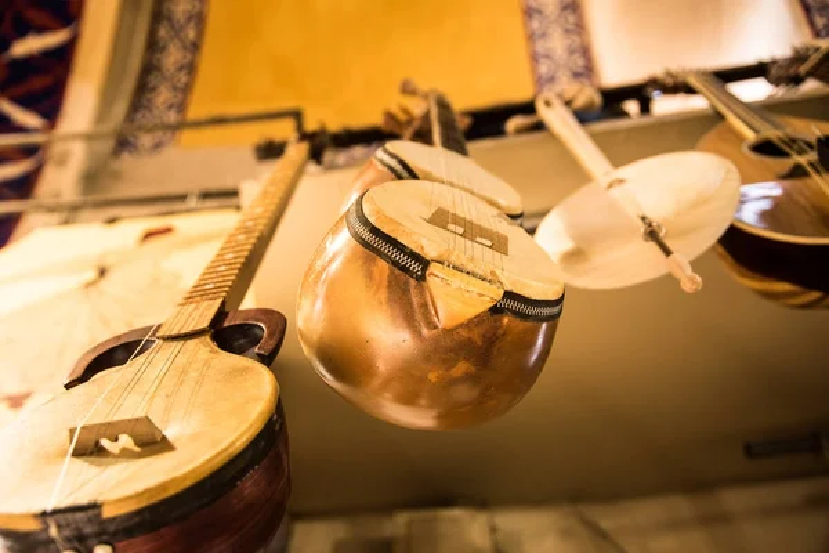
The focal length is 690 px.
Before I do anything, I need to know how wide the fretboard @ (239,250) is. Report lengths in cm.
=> Edge to edge, the fretboard @ (239,250) spans 4.3 centimeters.
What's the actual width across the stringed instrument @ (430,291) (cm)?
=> The physical width of the stringed instrument @ (430,291) comes out to 20.0 centimeters.
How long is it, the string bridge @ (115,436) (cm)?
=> The estimated length of the string bridge @ (115,436) is 6.3 centimeters.
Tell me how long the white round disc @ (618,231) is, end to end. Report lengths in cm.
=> The object referred to as the white round disc @ (618,231) is roughly 21.8 centimeters long.
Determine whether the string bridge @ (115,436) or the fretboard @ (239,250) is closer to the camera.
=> Looking at the string bridge @ (115,436) and the fretboard @ (239,250), what sits nearer the lens is the string bridge.
